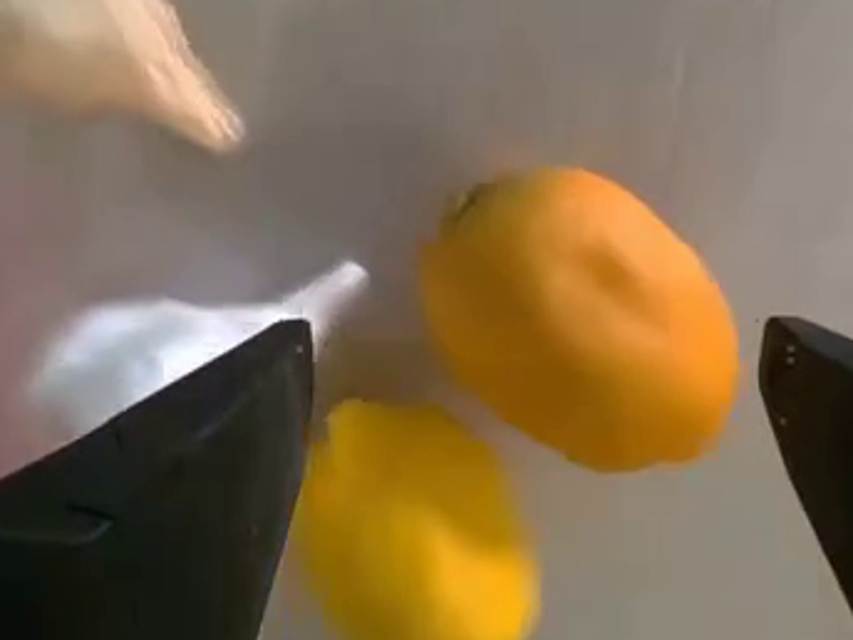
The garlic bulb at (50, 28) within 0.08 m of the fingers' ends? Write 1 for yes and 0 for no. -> 0
